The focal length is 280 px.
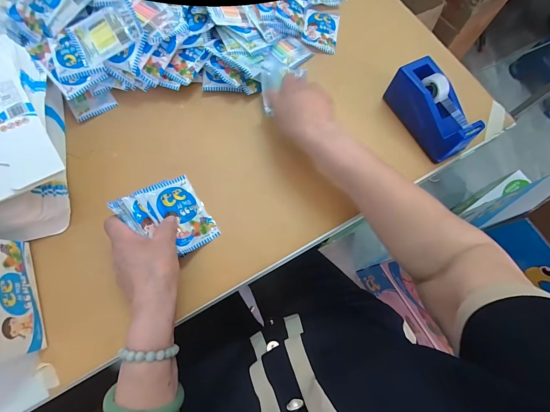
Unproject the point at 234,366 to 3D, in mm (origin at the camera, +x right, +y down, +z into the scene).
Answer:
(-66, 262, 455)

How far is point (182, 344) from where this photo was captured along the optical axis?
0.45 meters

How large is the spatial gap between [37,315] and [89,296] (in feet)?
0.18

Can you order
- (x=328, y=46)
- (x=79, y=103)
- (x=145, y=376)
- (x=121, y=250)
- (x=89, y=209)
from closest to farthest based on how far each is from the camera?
(x=145, y=376) < (x=121, y=250) < (x=89, y=209) < (x=79, y=103) < (x=328, y=46)

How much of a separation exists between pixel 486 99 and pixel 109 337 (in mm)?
702

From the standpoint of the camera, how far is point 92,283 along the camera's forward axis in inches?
15.14

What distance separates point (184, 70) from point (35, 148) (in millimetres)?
240

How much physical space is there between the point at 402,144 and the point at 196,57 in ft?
1.23

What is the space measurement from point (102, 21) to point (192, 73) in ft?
0.46

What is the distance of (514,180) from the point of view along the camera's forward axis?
2.985 ft

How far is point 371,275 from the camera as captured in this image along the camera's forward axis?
0.92 meters

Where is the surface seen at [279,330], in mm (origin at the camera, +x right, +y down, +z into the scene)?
(7, 196, 439)

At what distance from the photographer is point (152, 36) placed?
1.363 ft

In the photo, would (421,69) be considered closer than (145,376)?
No

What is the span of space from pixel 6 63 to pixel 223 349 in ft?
1.64

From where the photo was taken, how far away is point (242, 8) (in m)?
0.47

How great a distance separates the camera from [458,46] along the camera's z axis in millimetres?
1197

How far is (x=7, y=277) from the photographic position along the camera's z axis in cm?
32.4

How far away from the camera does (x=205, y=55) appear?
0.46m

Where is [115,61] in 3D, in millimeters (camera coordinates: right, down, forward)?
(-242, -221, 423)

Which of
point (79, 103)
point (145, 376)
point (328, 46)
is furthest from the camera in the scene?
point (328, 46)

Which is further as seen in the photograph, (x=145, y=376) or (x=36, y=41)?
(x=36, y=41)
